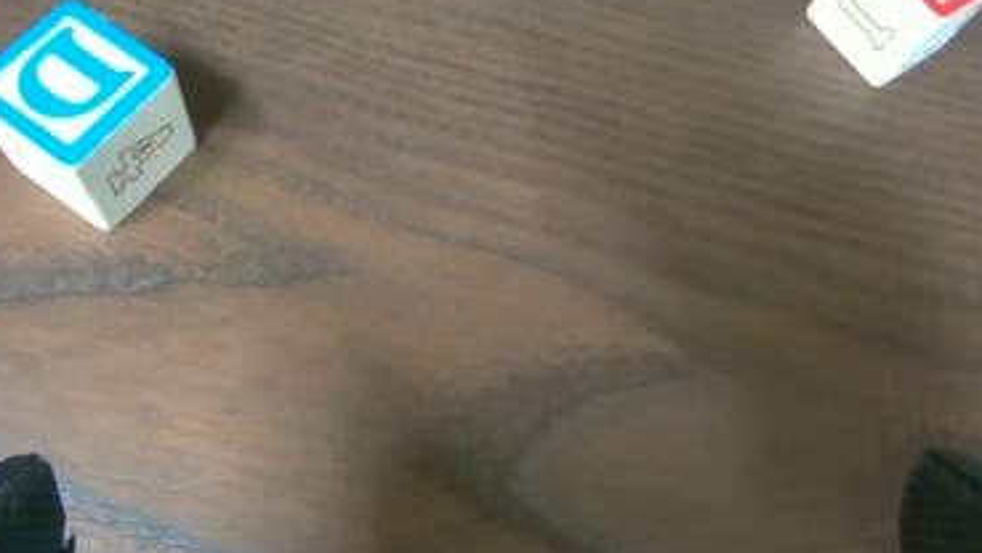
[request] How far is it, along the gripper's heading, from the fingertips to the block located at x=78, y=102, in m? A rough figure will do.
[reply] 0.09
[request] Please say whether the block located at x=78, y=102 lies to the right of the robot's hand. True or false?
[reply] False.
